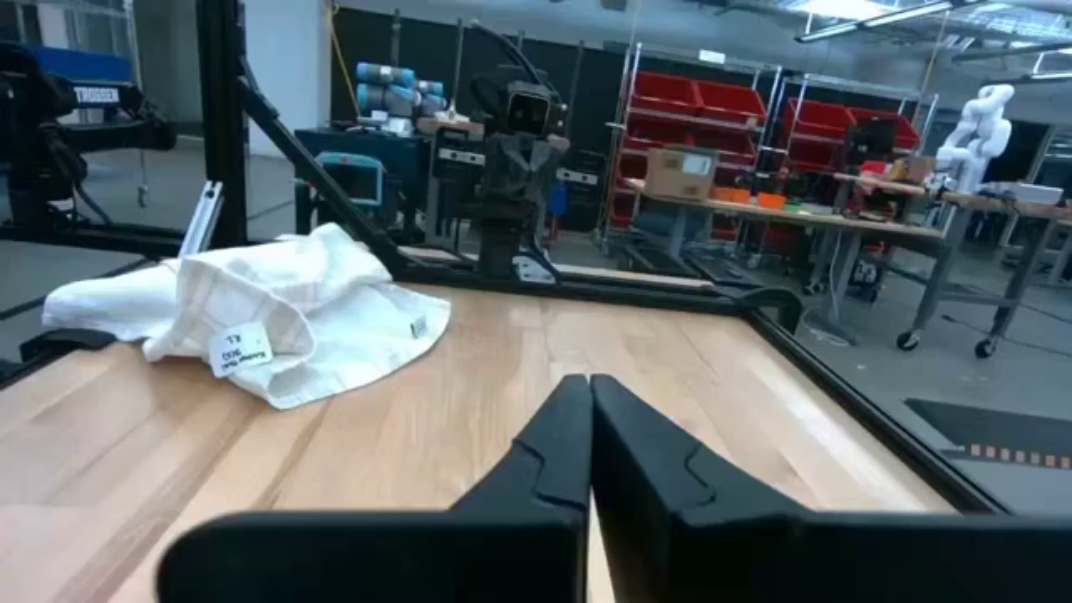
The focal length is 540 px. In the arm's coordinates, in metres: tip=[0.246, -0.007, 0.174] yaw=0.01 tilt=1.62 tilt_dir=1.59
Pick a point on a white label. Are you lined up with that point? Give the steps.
White label: at (240, 349)
Going straight down, the gripper lands: below the image
Gap right in the image: about -0.239 m
Gap up in the image: about 0.305 m
Image right, in the arm's axes = (cos(yaw), sin(yaw)) = (cos(0.01), sin(0.01)) = (1.000, 0.010)
Image up, in the arm's axes = (-sin(yaw), cos(yaw)) = (-0.010, 1.000)
Move = gap right * image right + gap up * image up = -0.239 * (1.000, 0.010) + 0.305 * (-0.010, 1.000) = (-0.242, 0.303) m
Target = tip + move = (0.246, -0.007) + (-0.242, 0.303) = (0.004, 0.296) m
Length of the move = sqrt((-0.242)^2 + 0.303^2) = 0.388 m
Lined up (within 0.02 m)? 0.388 >= 0.02, so no
